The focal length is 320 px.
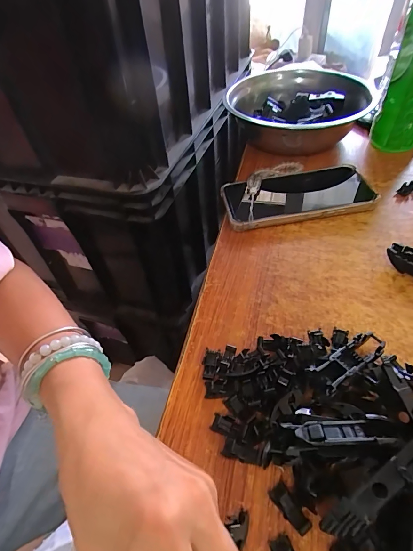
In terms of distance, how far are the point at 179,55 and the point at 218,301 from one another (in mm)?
333

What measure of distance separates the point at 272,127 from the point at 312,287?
0.697ft

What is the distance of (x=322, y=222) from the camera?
35.8 centimetres

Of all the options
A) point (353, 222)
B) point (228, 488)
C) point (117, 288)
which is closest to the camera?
point (228, 488)

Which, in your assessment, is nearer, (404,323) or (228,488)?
(228,488)

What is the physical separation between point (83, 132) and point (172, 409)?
1.018 feet

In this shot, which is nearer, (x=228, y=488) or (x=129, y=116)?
(x=228, y=488)

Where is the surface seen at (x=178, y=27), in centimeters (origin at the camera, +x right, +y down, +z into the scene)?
(-3.4, -29.7, 39.0)

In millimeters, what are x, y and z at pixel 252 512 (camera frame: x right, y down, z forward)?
(28, 141, 193)

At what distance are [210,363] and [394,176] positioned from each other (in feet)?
1.106

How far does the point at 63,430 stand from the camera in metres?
0.187

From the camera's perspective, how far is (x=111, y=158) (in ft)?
1.275

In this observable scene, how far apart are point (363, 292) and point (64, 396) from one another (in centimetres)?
25.4

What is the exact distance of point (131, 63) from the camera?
0.323m

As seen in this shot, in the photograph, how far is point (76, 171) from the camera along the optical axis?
414 mm

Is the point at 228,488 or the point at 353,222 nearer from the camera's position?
the point at 228,488

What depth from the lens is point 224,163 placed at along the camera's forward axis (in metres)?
0.691

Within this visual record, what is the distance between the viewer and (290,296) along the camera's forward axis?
0.296m

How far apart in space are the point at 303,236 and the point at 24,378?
287 mm

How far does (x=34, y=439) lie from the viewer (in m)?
0.337

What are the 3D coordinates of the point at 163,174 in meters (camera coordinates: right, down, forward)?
(-0.056, -0.132, 0.425)

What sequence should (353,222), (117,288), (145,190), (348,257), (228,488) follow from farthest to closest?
(117,288) → (145,190) → (353,222) → (348,257) → (228,488)

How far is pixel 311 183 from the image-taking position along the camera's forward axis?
432 millimetres
